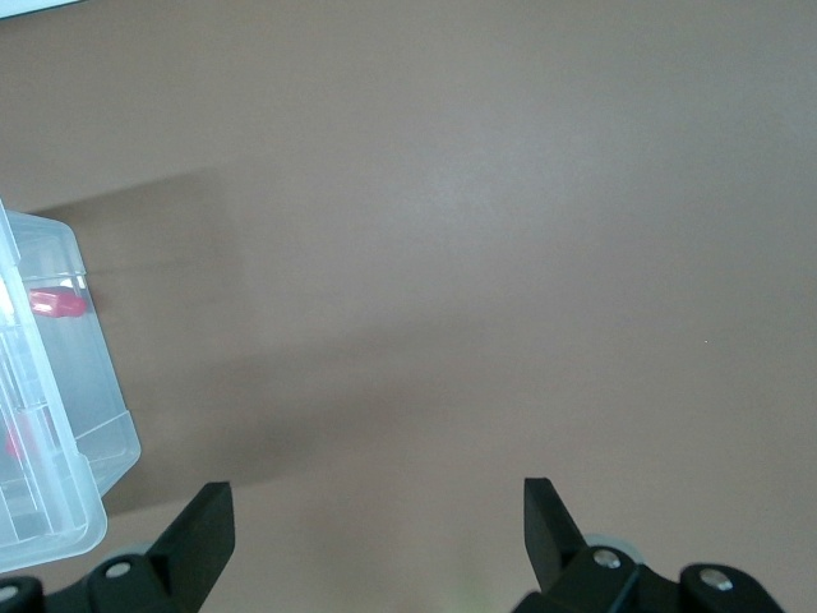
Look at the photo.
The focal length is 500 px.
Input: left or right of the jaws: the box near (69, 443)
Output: To bring the tool in line with the box, nudge it left.
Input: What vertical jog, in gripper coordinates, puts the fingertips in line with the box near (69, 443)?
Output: The up/down offset of the box near (69, 443) from the tool axis, in the gripper frame, is 9 centimetres down.
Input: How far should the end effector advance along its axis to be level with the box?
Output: Along the tool axis, the box sits beyond the tool tip by 26 centimetres.
